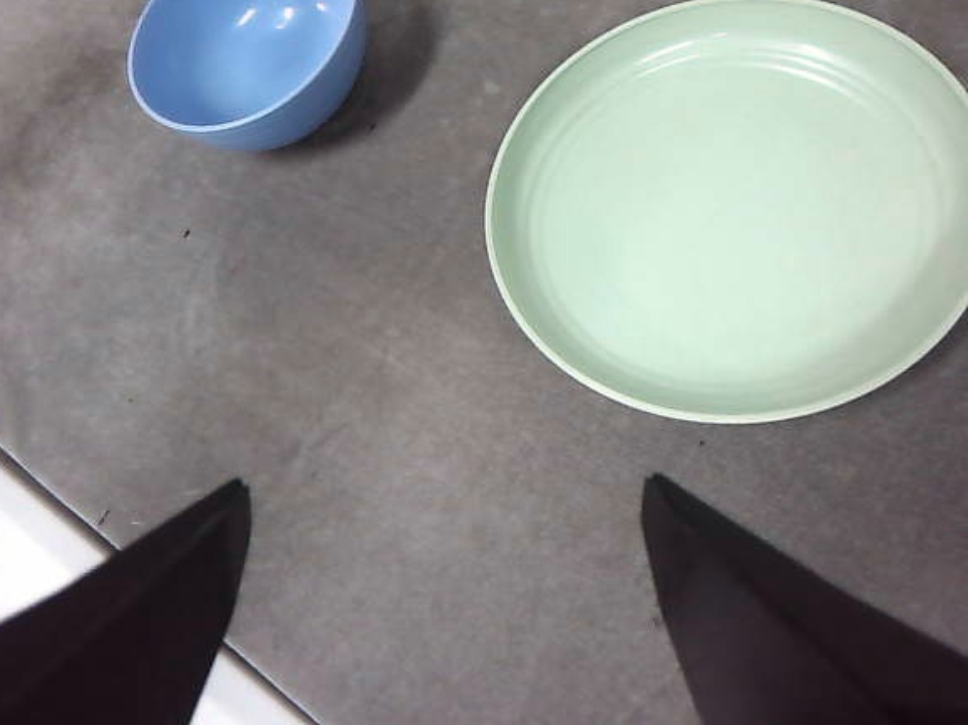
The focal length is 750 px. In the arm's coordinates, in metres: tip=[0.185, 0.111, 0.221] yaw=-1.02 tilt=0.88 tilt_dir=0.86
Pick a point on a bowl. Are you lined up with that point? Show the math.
Bowl: pixel (245, 34)
Going straight down, the gripper lands at: (620, 611)
Offset right in the picture ~ -0.183 m
Offset up in the picture ~ 0.321 m
Picture right, in the arm's axes = (cos(yaw), sin(yaw)) = (cos(-1.02), sin(-1.02)) = (0.523, -0.852)
Picture up, in the arm's axes = (-sin(yaw), cos(yaw)) = (0.852, 0.523)
Move = offset right * picture right + offset up * picture up = -0.183 * (0.523, -0.852) + 0.321 * (0.852, 0.523) = (0.178, 0.324) m
New position = tip + move = (0.185, 0.111) + (0.178, 0.324) = (0.363, 0.435) m
Length of the move = sqrt(0.178**2 + 0.324**2) = 0.370 m
Lined up (within 0.02 m)? 0.370 >= 0.02, so no
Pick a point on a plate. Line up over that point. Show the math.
Plate: pixel (734, 206)
Going straight down, the gripper lands at: (620, 611)
Offset right in the picture ~ 0.067 m
Offset up in the picture ~ 0.167 m
Picture right, in the arm's axes = (cos(yaw), sin(yaw)) = (cos(-1.02), sin(-1.02)) = (0.523, -0.852)
Picture up, in the arm's axes = (-sin(yaw), cos(yaw)) = (0.852, 0.523)
Move = offset right * picture right + offset up * picture up = 0.067 * (0.523, -0.852) + 0.167 * (0.852, 0.523) = (0.177, 0.030) m
New position = tip + move = (0.185, 0.111) + (0.177, 0.030) = (0.362, 0.141) m
Length of the move = sqrt(0.177**2 + 0.030**2) = 0.180 m
Lined up to begin with (within 0.02 m)? 0.180 >= 0.02, so no
